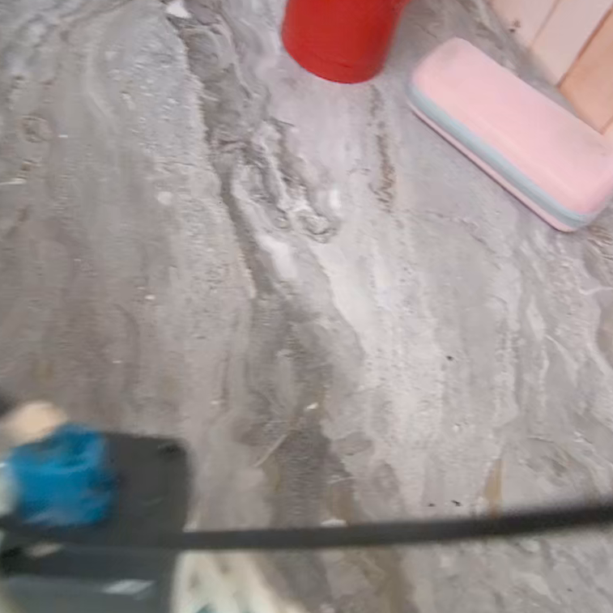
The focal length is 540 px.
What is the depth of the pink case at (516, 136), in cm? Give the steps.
Real span ≈ 16.8 cm
Edge pixels: (419, 65), (606, 202)
Apparent span = sqrt((606 - 419)^2 + (202 - 65)^2) = 232 px
Depth = focal length * real span / apparent span = 540 * 16.8 / 232 = 39.1 cm
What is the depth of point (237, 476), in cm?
28.3
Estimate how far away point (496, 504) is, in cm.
31.0
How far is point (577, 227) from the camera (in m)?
0.402
